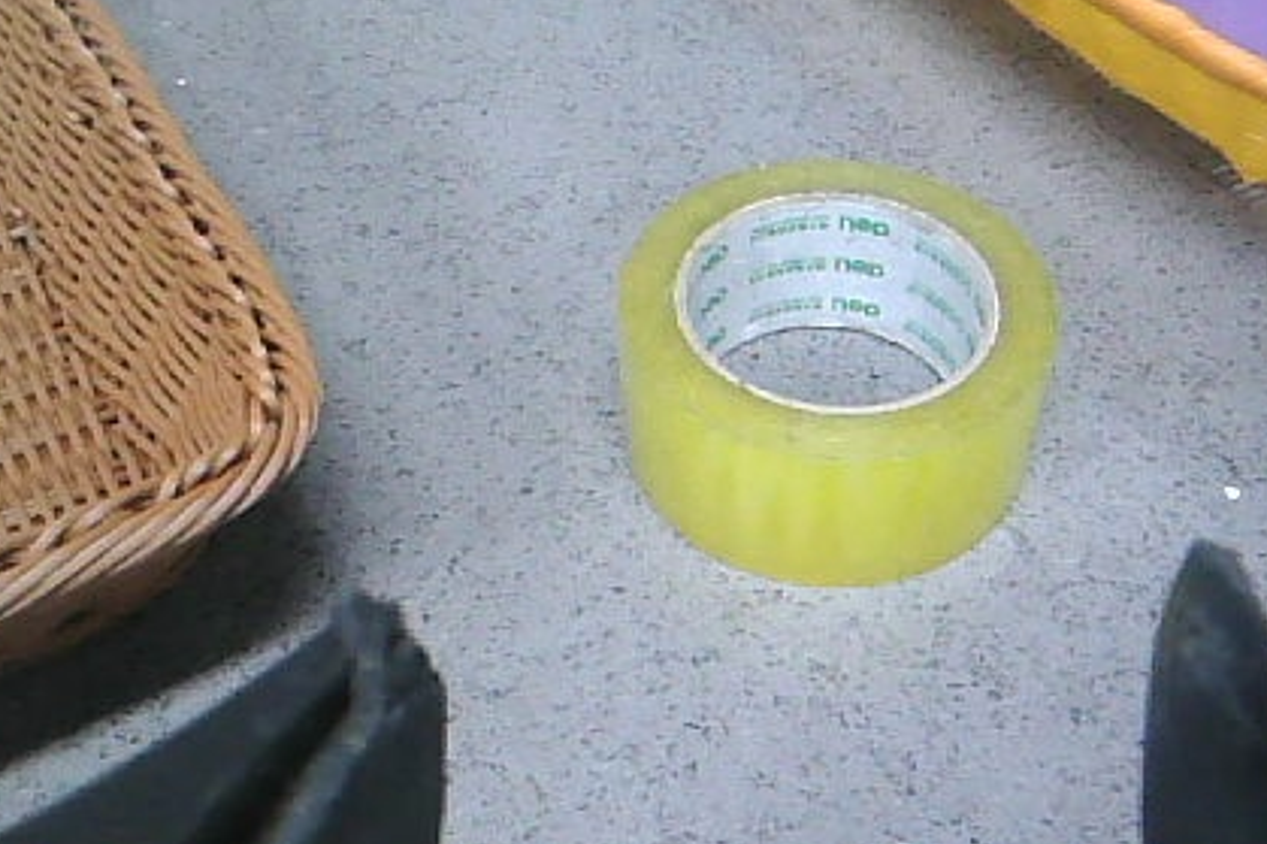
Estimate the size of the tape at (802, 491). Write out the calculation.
Physical size ≈ 10.2 cm
Edges: (624, 372), (1047, 372)
Size in pixels = 1047 − 624 = 423 px
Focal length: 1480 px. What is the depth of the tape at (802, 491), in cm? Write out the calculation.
Depth = focal length × physical size ÷ size in pixels = 1480 × 10.2 ÷ 423 = 35.7 cm
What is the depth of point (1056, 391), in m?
0.42
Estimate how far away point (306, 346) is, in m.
0.32
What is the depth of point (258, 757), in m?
0.09
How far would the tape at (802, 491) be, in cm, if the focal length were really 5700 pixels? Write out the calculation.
Depth = focal length × physical size ÷ size in pixels = 5700 × 10.2 ÷ 423 = 137.4 cm
